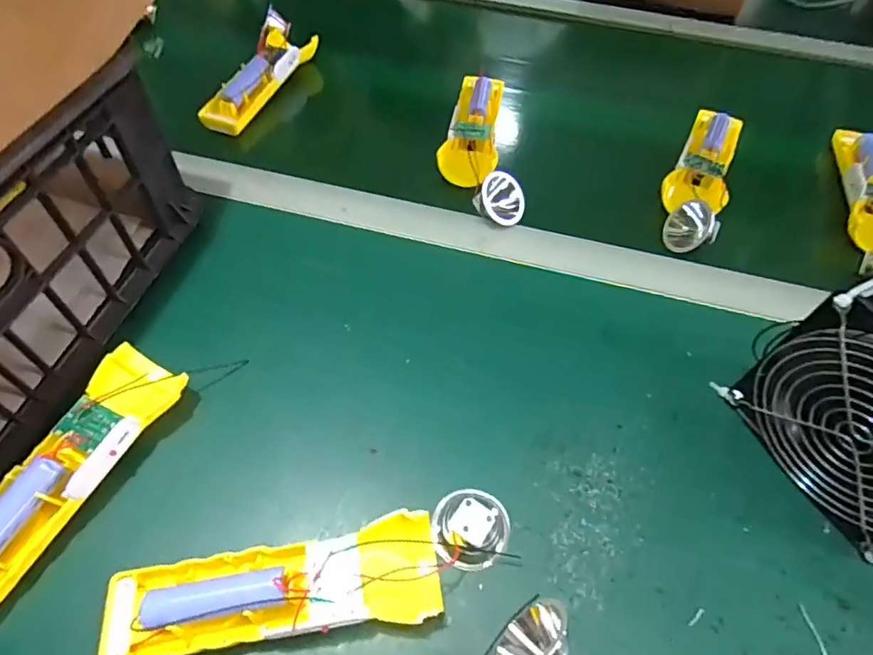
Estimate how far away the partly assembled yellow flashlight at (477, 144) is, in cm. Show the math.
Endpoints: (471, 75), (499, 226)
Real size ≈ 14.7 cm
Size in the image = √((499 - 471)² + (226 - 75)²) = 154 px
Focal length ≈ 530 px
Distance from the camera = focal length · real size / size in the image = 530 · 14.7 / 154 = 50.6 cm
